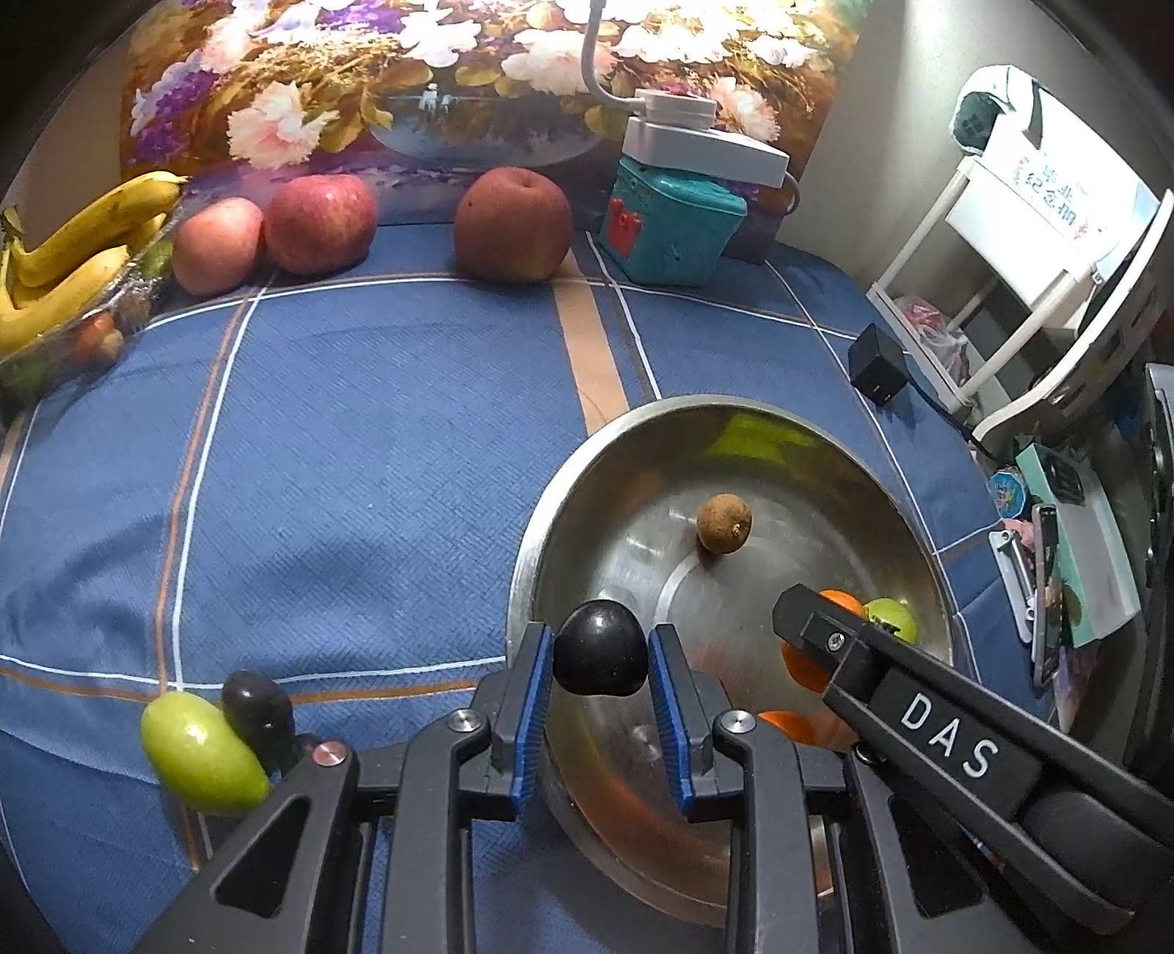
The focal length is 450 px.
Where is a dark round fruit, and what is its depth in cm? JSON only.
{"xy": [601, 650], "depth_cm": 11.7}
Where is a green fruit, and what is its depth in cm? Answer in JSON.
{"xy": [882, 610], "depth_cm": 18.0}
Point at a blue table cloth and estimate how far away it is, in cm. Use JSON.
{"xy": [303, 481], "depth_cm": 16.3}
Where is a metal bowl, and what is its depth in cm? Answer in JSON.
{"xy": [613, 531], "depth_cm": 19.0}
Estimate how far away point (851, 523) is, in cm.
22.7
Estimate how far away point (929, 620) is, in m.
0.20
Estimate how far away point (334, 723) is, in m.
0.13
